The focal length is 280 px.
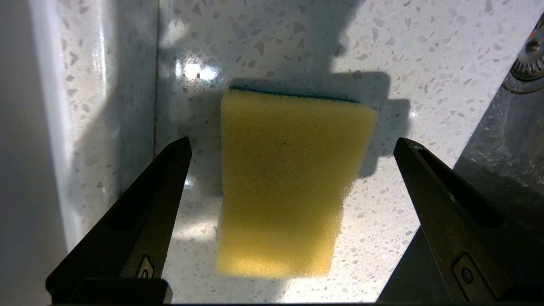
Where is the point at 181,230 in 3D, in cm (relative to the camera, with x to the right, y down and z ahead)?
(-4.8, 3.8, 14.0)

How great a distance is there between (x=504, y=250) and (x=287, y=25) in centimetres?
9.7

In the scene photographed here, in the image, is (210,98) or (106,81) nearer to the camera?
(106,81)

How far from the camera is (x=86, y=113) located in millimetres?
76

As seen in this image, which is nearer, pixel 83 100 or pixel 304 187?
pixel 83 100

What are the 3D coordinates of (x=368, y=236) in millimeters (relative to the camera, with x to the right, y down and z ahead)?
(53, 45, 155)

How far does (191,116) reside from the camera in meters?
0.12

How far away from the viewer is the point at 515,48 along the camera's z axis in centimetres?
11.4

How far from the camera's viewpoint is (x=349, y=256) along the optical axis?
0.16 meters

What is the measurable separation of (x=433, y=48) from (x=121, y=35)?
11.3 centimetres

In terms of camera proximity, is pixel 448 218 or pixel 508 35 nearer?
pixel 448 218

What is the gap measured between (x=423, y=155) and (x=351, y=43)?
2.05 inches

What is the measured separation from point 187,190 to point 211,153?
22mm

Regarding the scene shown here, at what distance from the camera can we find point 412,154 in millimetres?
108

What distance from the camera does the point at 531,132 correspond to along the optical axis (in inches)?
15.95

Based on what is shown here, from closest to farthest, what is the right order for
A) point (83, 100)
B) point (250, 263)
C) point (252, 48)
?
point (83, 100), point (252, 48), point (250, 263)

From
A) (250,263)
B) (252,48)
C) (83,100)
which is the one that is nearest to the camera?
(83,100)

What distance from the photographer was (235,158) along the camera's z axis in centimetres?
11.2

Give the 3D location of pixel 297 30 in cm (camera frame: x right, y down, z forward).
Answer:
(0.8, -4.8, 10.5)

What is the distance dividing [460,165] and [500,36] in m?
0.37

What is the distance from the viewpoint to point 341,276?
169 mm

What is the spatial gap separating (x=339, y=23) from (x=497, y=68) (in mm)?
73

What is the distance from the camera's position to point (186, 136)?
0.12 metres
